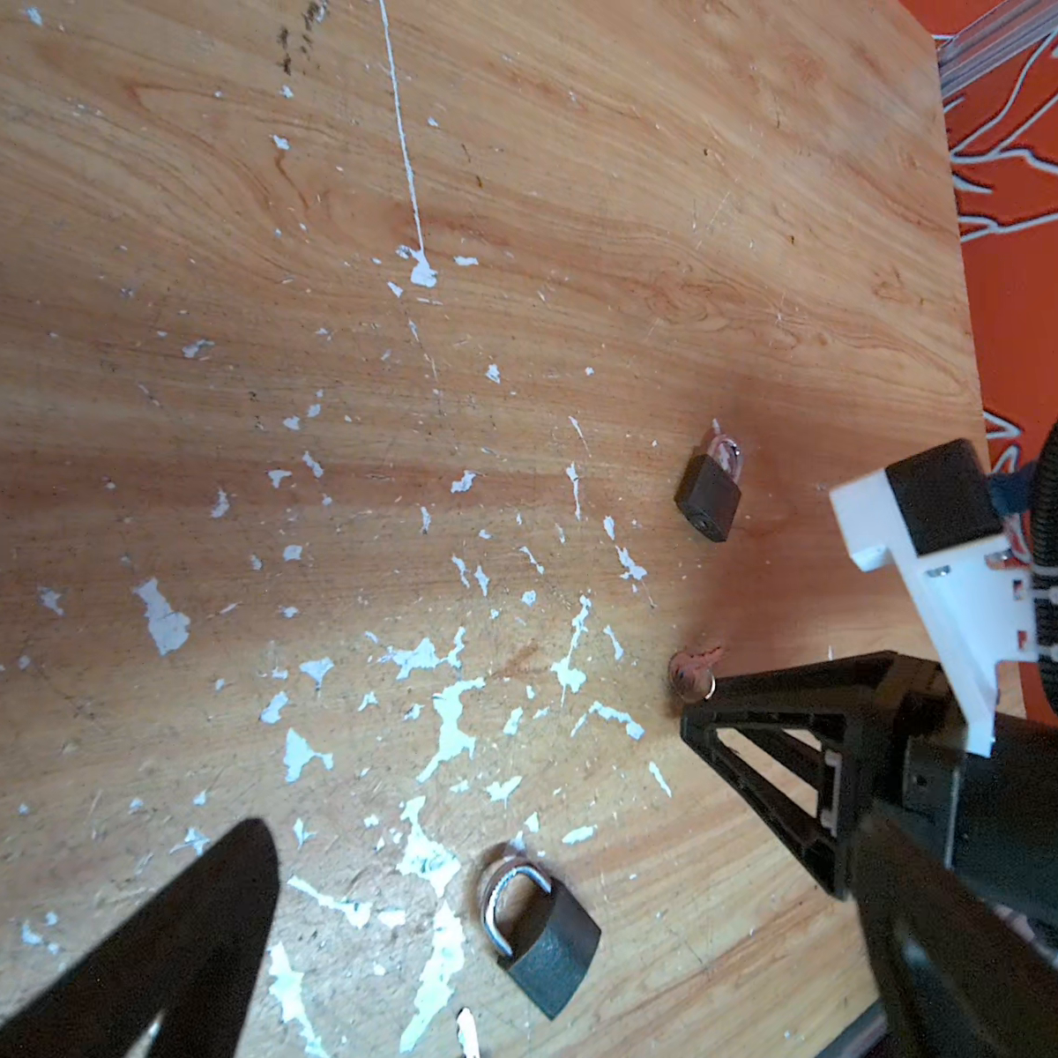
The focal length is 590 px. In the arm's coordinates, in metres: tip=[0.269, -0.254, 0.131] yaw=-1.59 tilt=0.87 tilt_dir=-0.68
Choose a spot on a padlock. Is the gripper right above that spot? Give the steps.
Padlock: pixel (549, 949)
Spot straight below the gripper: (333, 739)
Error right in the picture ≈ 0.075 m
Error up in the picture ≈ -0.073 m
Picture right, in the arm's axes = (cos(yaw), sin(yaw)) = (cos(-1.59), sin(-1.59)) = (-0.019, -1.000)
Picture up, in the arm's axes = (-sin(yaw), cos(yaw)) = (1.000, -0.019)
Move = error right * picture right + error up * picture up = 0.075 * (-0.019, -1.000) + (-0.073) * (1.000, -0.019) = (-0.074, -0.074) m
New position = tip + move = (0.269, -0.254) + (-0.074, -0.074) = (0.195, -0.328) m
Length of the move = sqrt((-0.074)^2 + (-0.074)^2) = 0.105 m
Lined up (within 0.02 m)? 0.105 >= 0.02, so no
